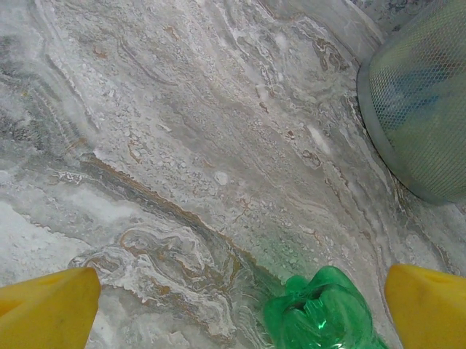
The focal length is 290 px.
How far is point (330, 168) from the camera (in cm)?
26.6
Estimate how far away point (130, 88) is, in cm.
19.8
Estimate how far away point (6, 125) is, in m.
0.157
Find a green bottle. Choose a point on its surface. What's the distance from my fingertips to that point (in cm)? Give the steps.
Where the fingertips would meet: pixel (240, 282), depth ≈ 9.3 cm
Green bottle: pixel (322, 313), depth ≈ 15.8 cm
Forward = object depth − fingertip depth = 15.8 − 9.3 = 6.5 cm
Right of the fingertips ≈ 4.7 cm
Down from the fingertips ≈ 4.2 cm
Total distance = √(forward² + right² + down²) = √(6.5² + 4.7² + 4.2²) = 9.1 cm
